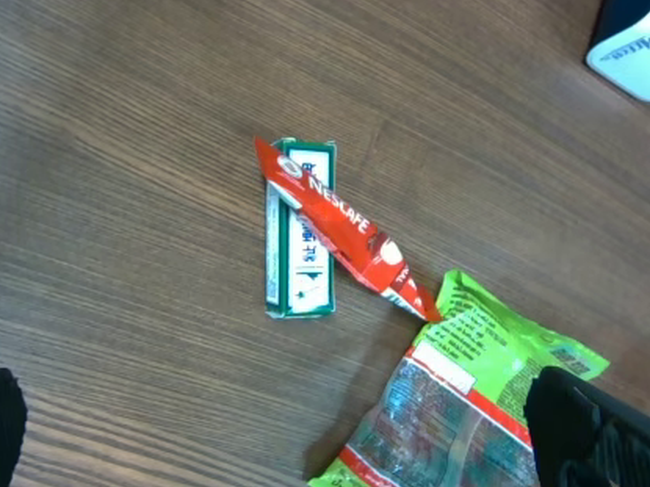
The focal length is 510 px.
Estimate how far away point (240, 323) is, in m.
0.290
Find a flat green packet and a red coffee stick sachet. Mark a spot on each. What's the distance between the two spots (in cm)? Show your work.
Flat green packet: pixel (301, 252), depth ≈ 27.2 cm
Red coffee stick sachet: pixel (342, 230), depth ≈ 27.8 cm
Difference in the image plane ≈ 2.5 cm
Depth difference = 27.8 − 27.2 = 0.6 cm
Total distance = √(difference in the image plane² + depth difference²) = √(2.5² + 0.6²) = 2.6 cm
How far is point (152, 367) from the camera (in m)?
0.273
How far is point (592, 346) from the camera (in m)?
0.378
